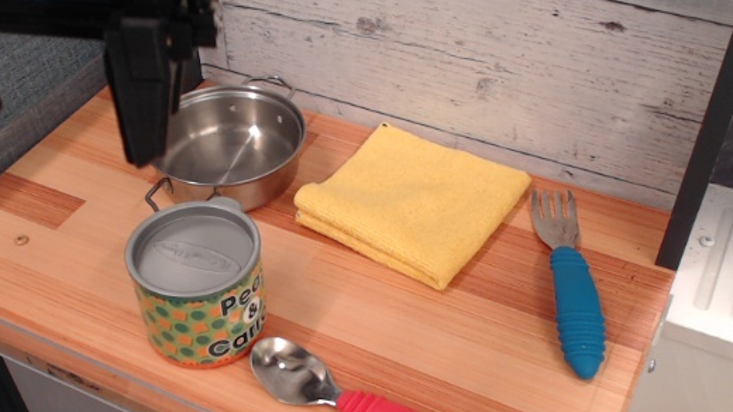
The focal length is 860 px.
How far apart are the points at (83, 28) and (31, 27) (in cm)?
1.4
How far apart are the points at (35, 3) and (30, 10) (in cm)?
0.2
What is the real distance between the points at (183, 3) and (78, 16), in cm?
2.7
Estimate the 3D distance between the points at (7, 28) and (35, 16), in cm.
1.0
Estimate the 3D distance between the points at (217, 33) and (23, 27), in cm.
5.0
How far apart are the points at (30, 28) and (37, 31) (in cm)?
0.2
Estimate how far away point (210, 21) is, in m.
0.216
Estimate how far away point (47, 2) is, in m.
0.217
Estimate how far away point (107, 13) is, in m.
0.216
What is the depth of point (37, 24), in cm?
22.0
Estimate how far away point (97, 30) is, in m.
0.220
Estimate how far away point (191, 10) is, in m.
0.215
